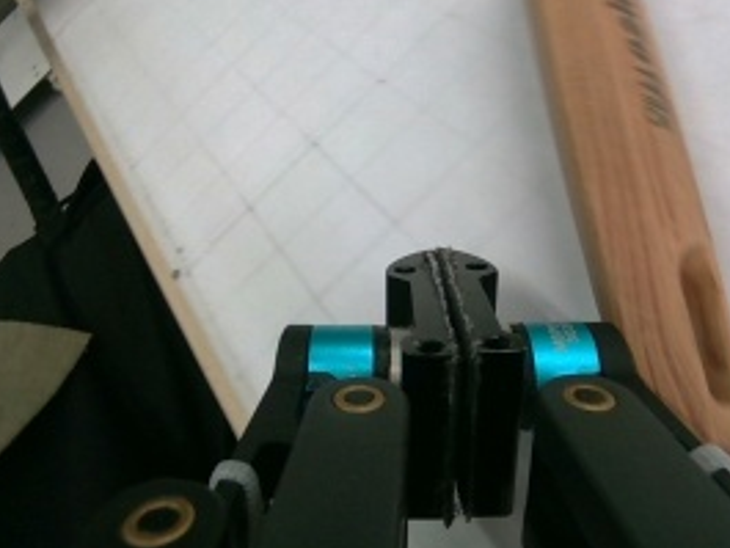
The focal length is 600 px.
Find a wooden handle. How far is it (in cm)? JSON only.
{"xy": [621, 136], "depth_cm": 10.2}
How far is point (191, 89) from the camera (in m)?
0.200
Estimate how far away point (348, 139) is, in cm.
15.0
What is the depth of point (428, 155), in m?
0.134
